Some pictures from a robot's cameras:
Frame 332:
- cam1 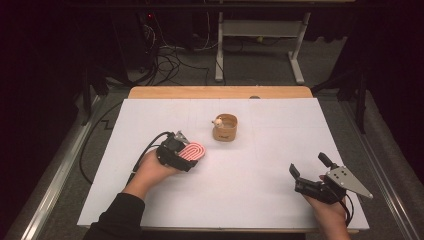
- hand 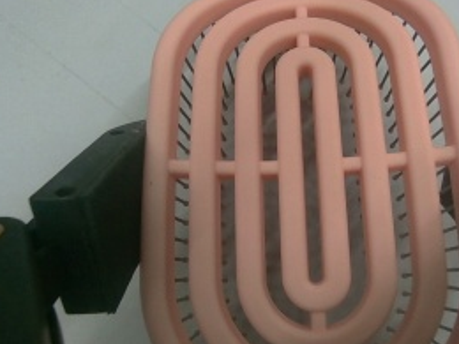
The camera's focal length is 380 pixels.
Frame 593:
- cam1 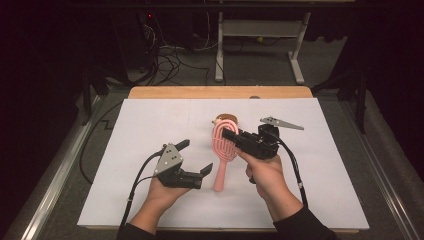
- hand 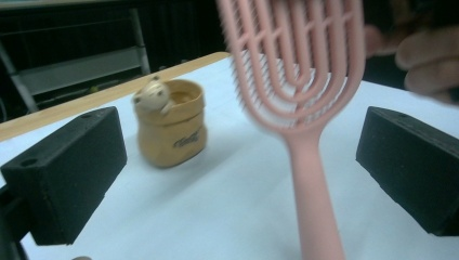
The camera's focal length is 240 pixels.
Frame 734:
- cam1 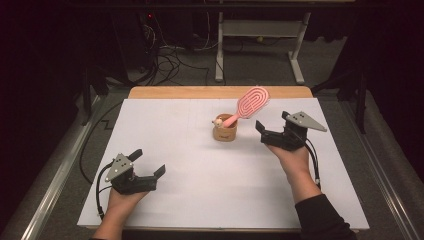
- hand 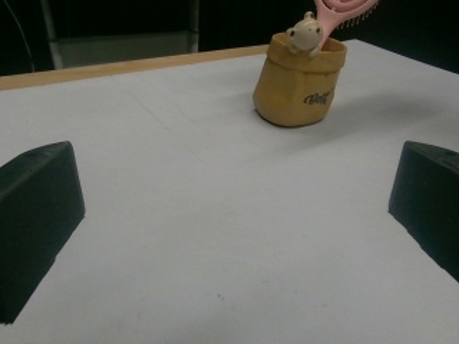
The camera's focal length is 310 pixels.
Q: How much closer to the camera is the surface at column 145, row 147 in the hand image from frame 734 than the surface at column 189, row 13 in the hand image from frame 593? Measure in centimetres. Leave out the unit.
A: 176.1
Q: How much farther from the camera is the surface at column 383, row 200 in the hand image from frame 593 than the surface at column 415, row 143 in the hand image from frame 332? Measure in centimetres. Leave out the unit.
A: 16.8
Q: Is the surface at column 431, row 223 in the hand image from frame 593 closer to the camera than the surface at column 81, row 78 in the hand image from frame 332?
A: Yes.
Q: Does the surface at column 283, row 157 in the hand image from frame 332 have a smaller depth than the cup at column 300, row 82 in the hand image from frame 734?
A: Yes.
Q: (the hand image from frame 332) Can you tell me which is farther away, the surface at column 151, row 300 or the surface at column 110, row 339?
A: surface at column 110, row 339
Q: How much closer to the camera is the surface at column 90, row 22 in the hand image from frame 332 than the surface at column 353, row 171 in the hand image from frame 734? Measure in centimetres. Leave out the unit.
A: 13.4
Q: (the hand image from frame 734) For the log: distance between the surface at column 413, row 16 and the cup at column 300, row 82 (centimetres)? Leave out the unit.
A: 63.8
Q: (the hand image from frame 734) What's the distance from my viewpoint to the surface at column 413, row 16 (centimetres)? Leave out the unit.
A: 73.6
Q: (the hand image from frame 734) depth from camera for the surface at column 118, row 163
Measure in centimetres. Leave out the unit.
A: 24.6
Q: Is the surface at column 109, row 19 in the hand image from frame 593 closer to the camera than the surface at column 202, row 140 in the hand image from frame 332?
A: No.
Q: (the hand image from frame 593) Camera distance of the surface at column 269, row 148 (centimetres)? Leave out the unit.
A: 30.6
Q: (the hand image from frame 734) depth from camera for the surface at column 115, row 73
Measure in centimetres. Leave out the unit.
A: 39.7
